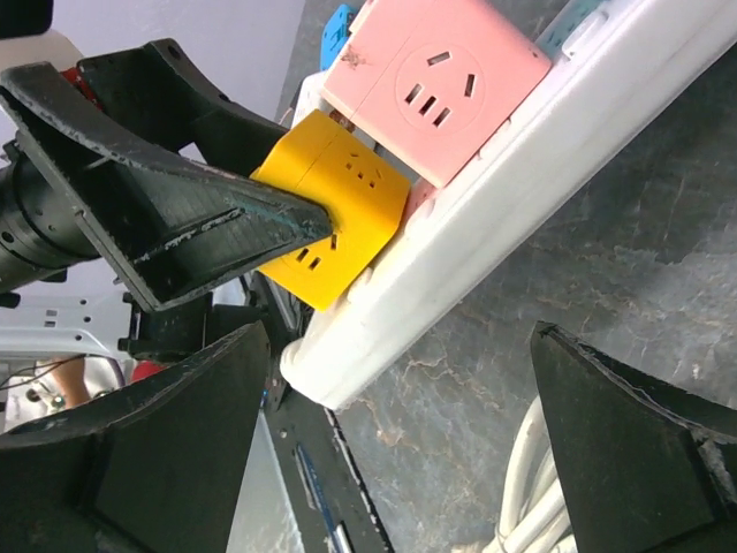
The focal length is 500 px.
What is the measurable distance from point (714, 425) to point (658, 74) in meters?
0.114

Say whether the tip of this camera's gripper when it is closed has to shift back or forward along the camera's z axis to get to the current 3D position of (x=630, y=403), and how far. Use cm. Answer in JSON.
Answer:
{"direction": "back", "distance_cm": 6.7}

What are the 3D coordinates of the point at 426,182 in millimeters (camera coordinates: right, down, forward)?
(23, -37, 193)

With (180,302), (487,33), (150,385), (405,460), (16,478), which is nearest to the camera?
(16,478)

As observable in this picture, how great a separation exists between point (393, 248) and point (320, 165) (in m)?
0.043

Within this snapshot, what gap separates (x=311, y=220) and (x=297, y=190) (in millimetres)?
14

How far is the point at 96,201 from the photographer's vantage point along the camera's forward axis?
19.6 centimetres

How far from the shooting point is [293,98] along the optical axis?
0.681m

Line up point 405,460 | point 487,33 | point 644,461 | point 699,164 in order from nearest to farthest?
point 644,461
point 487,33
point 699,164
point 405,460

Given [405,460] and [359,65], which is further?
[405,460]

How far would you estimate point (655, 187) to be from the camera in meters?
0.196

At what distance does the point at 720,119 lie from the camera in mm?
176

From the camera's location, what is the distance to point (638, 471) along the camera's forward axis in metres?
0.080

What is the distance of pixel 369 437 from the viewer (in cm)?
37.5

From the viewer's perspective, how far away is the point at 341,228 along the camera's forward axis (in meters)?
0.203

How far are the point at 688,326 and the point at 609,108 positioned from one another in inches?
3.54

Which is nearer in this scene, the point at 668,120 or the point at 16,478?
the point at 16,478

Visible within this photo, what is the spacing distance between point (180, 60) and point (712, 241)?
0.255m

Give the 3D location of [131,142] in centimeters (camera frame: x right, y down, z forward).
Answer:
(-8.9, -5.1, 19.4)

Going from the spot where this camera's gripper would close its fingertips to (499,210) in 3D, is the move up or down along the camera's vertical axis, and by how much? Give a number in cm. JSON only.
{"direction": "up", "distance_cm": 4.0}

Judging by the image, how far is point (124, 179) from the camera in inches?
7.89

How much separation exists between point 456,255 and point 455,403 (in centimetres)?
14.1

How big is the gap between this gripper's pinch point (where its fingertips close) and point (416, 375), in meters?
0.190

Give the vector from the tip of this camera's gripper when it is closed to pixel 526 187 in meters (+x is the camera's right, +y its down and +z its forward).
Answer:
(0.044, -0.047, 0.014)

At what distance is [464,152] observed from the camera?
171 millimetres

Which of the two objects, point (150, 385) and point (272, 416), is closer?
point (150, 385)

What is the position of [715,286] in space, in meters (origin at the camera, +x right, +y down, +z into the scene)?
(0.126, 0.004, 0.171)
